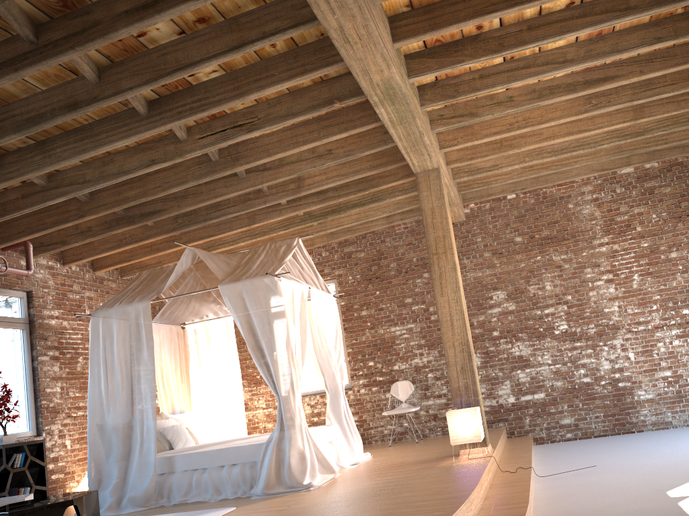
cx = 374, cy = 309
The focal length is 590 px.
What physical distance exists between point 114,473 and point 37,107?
11.8ft

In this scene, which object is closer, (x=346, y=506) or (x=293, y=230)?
(x=346, y=506)

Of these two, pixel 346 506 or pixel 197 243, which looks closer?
pixel 346 506

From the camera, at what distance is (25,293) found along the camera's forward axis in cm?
740

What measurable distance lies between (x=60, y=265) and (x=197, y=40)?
488 cm

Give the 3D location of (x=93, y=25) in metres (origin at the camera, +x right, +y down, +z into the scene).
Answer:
(-1.80, -1.82, 3.80)

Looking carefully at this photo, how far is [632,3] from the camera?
4650 mm

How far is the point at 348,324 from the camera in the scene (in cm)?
939

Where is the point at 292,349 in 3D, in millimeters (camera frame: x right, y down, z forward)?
(-809, 395, 5889)

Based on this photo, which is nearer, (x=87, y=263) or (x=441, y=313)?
(x=441, y=313)

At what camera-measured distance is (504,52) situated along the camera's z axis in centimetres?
488

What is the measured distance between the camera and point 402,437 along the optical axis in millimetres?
9000

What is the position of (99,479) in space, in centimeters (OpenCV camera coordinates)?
(-285, 177, 617)

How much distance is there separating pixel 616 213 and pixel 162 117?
6.32 metres

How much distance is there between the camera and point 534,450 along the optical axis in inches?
315

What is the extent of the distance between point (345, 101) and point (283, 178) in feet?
5.33

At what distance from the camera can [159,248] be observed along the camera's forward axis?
830cm

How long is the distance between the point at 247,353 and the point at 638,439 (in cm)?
598

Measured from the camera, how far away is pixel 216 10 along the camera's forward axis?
13.5 ft

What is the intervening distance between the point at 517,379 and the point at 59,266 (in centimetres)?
654

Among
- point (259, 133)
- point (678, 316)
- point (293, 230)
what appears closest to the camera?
point (259, 133)

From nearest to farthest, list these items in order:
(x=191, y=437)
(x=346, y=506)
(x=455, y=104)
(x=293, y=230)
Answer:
(x=346, y=506)
(x=455, y=104)
(x=191, y=437)
(x=293, y=230)

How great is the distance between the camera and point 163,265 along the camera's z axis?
29.3 feet
